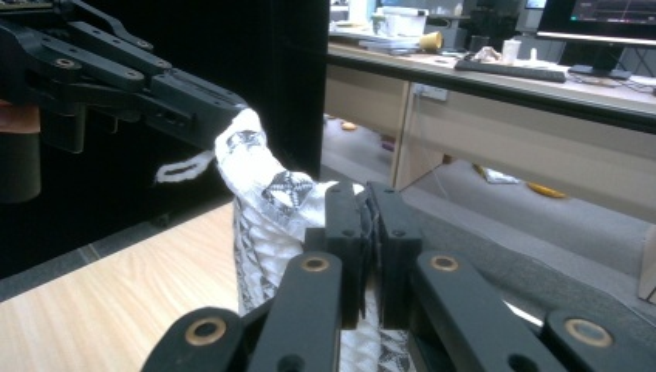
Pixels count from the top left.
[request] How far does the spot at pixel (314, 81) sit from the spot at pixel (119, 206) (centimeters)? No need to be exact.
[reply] ~89 cm
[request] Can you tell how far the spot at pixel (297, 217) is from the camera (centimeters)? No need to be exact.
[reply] 11 cm.
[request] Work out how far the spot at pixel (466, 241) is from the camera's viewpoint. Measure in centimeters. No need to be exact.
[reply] Somewhere near 158 cm.
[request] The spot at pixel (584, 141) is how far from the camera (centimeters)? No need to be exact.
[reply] Estimated at 127 cm.
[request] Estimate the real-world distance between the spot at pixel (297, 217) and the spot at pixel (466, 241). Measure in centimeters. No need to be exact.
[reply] Straight line: 163 cm.
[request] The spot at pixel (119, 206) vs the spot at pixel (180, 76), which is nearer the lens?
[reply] The spot at pixel (180, 76), by the look of it.
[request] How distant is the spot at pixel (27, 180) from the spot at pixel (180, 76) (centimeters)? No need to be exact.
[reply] roughly 11 cm
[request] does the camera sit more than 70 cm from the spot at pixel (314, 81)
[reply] yes
